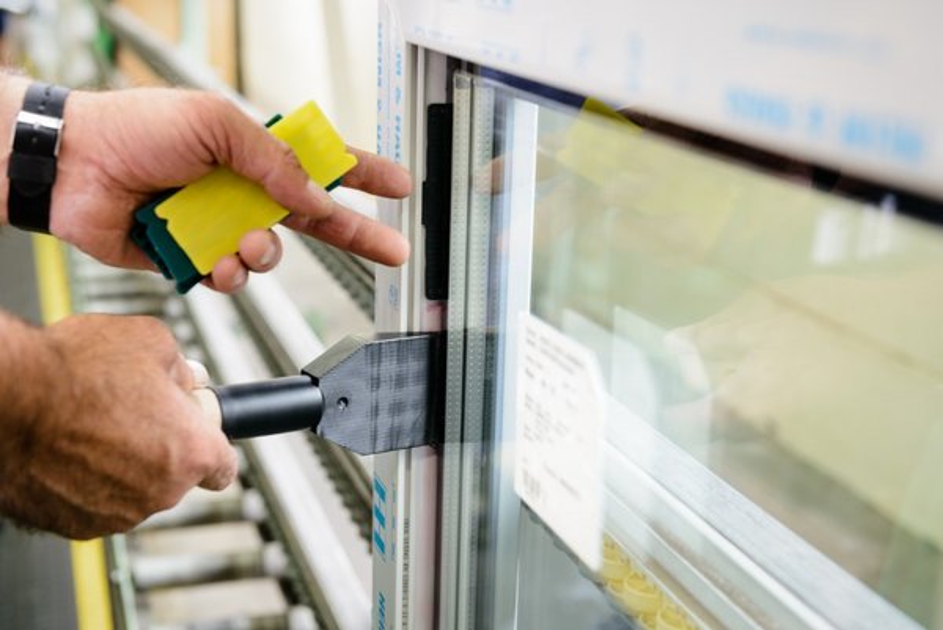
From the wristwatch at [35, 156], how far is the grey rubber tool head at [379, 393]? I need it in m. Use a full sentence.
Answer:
In the real scene, the wristwatch at [35, 156] and the grey rubber tool head at [379, 393] are separated by 0.214 m, point to point.
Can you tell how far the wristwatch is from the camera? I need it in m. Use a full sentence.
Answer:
In camera coordinates, the wristwatch has a depth of 0.797 m.
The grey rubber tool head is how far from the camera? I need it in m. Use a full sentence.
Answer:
In this image, the depth of the grey rubber tool head is roughly 0.791 m.
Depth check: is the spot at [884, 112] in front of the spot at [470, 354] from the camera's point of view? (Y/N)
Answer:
Y
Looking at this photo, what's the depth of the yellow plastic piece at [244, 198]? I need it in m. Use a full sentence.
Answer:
Along the camera's viewing axis, the yellow plastic piece at [244, 198] is 0.737 m out.
